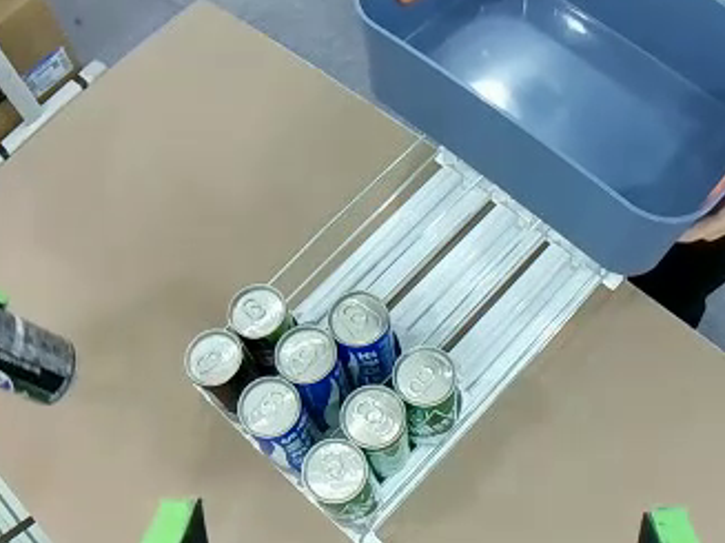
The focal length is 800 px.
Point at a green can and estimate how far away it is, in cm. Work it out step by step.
Position in the image: (426, 382)
Opposite edges: (404, 402), (457, 386)
Size in the image = √((457 − 404)² + (402 − 386)²) = 55 px
True size ≈ 4.4 cm
Distance = focal length × true size ÷ size in the image = 800 × 4.4 ÷ 55 = 64.0 cm
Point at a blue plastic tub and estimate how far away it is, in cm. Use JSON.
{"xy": [535, 47], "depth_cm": 66.7}
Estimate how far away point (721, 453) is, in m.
0.728
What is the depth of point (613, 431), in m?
0.746
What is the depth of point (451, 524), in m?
0.720
